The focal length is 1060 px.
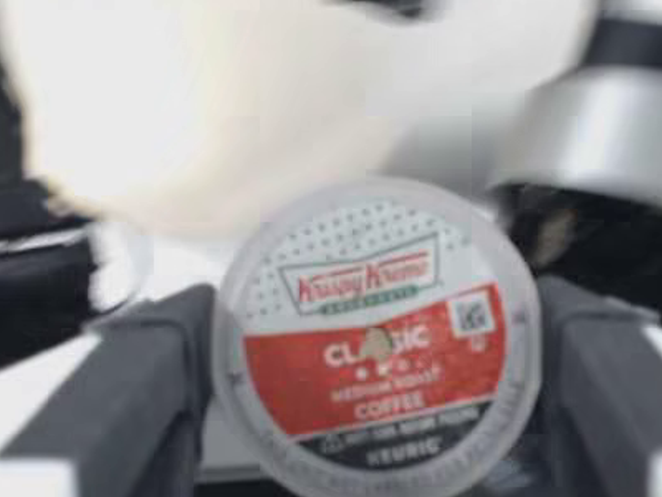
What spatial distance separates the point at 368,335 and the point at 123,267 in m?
0.88

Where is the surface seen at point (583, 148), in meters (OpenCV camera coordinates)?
(0.071, -0.028, 0.299)

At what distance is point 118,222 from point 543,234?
0.72 m

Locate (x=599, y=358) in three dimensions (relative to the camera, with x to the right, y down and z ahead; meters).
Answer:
(0.024, 0.010, 0.092)

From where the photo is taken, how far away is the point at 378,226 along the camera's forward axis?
0.12 m

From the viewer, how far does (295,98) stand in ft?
3.15

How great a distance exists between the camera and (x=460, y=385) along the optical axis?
0.12 m

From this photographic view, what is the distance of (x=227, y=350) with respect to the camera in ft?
0.40

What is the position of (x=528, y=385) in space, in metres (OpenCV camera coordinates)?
(0.022, 0.015, 0.118)

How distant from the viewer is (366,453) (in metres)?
0.12

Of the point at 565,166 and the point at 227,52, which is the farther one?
the point at 227,52

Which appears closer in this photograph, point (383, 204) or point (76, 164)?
point (383, 204)

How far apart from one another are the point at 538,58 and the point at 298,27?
0.689ft

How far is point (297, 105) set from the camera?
0.96 m

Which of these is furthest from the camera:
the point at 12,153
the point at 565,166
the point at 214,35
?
the point at 214,35

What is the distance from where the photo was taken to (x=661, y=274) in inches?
13.81

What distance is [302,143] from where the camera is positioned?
97.1 cm

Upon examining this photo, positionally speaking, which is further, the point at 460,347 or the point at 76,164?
the point at 76,164

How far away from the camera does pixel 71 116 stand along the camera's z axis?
1005mm

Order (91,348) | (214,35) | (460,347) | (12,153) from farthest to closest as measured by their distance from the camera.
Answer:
(214,35) → (12,153) → (460,347) → (91,348)

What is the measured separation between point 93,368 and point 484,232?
0.157 ft

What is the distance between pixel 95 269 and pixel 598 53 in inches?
16.31
